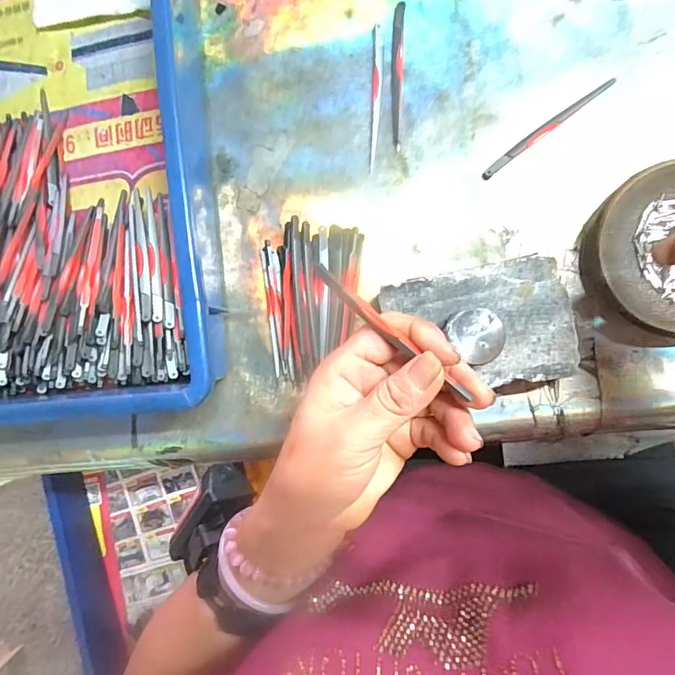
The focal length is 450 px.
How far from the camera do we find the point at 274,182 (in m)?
0.352

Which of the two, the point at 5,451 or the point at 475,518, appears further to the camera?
the point at 5,451

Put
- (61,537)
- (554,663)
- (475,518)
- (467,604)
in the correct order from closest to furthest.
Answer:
1. (554,663)
2. (467,604)
3. (475,518)
4. (61,537)

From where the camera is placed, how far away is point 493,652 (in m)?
0.208

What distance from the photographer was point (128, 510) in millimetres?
686

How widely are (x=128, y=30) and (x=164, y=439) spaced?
342mm

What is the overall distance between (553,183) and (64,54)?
0.412 meters

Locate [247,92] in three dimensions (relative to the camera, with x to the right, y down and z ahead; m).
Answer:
(-0.072, -0.196, 0.358)

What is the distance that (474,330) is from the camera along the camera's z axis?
271 millimetres

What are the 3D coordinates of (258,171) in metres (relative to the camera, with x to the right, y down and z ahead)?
(-0.063, -0.132, 0.356)

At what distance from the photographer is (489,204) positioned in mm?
323

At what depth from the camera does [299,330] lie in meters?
0.338

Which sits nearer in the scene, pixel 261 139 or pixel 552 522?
pixel 552 522

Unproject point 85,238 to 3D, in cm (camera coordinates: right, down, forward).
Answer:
(-19.7, -7.7, 35.0)

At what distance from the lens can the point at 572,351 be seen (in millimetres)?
281

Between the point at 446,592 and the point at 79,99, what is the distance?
1.507 ft

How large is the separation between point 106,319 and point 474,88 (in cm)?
31.7

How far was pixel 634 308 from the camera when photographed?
0.297 m

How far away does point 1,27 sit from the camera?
39.3cm

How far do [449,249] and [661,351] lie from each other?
0.160m

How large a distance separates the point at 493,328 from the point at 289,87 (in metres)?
0.246

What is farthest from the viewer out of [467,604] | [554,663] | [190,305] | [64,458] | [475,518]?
[64,458]

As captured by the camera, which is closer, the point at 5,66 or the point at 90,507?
the point at 5,66
